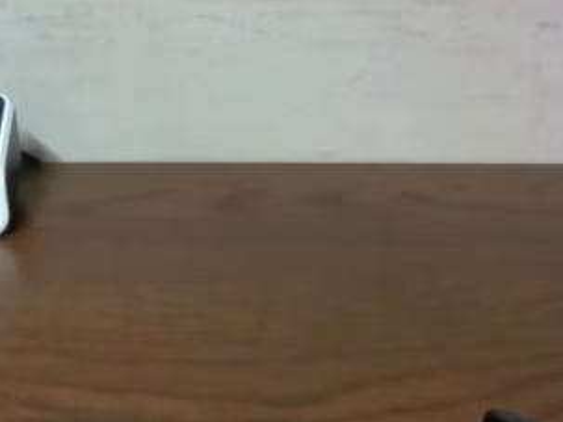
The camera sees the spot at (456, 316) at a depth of 41.2 centimeters.
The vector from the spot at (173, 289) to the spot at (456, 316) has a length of 18.5 centimeters.
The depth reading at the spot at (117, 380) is 32.9 centimeters.
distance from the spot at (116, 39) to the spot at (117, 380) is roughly 33.8 centimeters
